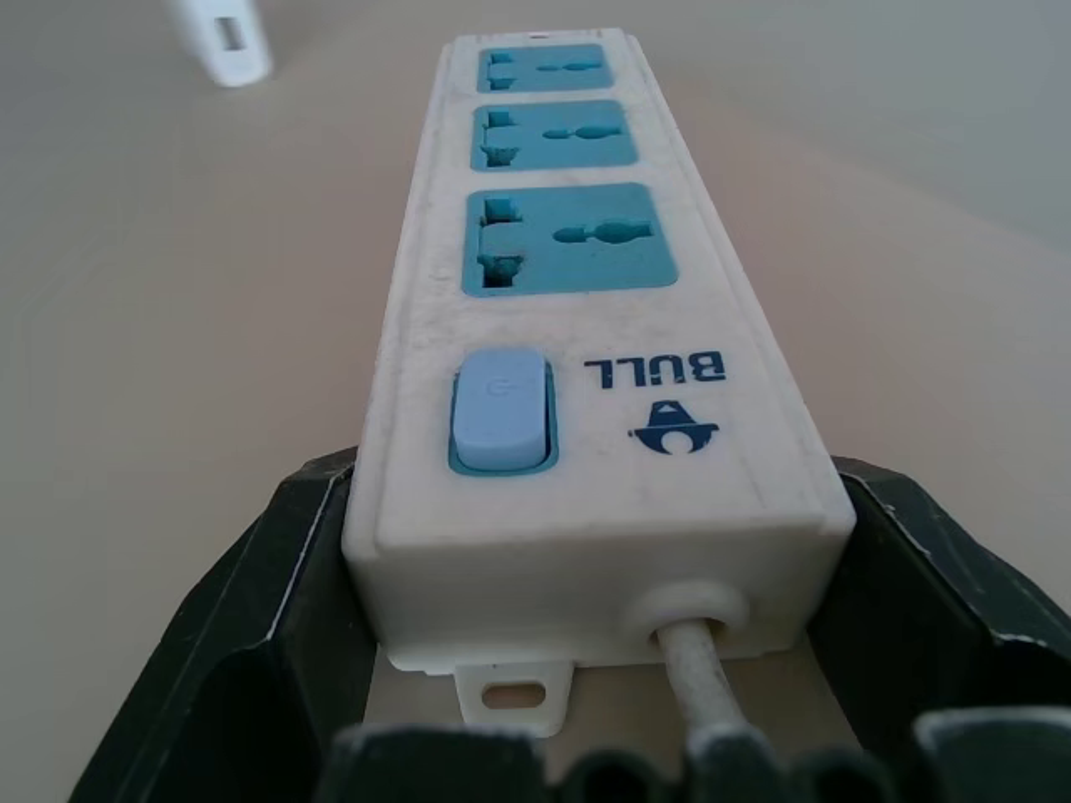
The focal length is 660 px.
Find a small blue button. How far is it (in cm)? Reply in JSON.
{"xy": [499, 405], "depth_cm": 7.3}
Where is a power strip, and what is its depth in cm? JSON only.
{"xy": [596, 469], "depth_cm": 7.2}
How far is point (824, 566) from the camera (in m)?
0.071
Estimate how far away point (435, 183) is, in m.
0.116
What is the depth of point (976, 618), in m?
0.059
